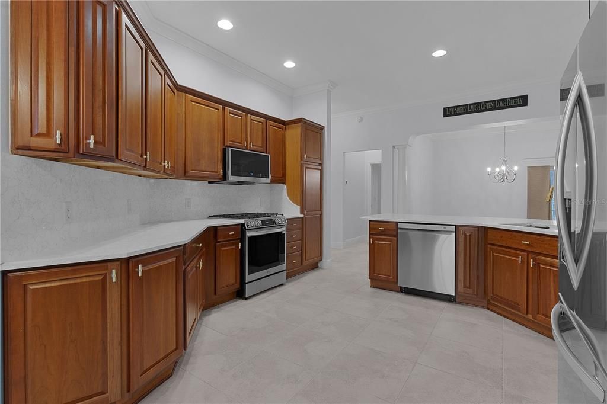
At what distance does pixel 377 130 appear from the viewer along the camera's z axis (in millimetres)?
6391

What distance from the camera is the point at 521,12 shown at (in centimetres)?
303

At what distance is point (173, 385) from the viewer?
189 centimetres

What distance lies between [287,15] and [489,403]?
3649mm

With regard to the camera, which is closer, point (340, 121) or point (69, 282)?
point (69, 282)

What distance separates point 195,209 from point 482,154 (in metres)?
7.99

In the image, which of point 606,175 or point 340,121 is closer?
point 606,175

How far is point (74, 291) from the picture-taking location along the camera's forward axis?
1.43 metres

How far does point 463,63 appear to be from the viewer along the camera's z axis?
4152mm

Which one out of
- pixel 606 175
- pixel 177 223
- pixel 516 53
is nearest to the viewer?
pixel 606 175

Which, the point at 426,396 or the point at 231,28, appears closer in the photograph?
the point at 426,396

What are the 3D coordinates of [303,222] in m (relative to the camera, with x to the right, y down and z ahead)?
(0.00, 0.31, 4.51)

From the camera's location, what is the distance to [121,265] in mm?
1557

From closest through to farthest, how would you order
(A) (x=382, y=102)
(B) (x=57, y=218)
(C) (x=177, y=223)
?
(B) (x=57, y=218), (C) (x=177, y=223), (A) (x=382, y=102)

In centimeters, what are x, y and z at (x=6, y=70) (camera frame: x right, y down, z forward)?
(-143, -64, 142)

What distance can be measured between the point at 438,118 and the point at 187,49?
4.44 m

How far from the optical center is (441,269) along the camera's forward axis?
340 cm

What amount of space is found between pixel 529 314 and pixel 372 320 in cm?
139

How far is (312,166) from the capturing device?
15.4ft

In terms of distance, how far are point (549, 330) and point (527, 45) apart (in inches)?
131

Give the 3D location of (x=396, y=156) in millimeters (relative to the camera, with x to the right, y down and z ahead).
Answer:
(1942, -962, 6164)

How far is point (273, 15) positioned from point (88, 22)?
2015mm

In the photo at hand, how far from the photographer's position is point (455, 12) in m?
3.04
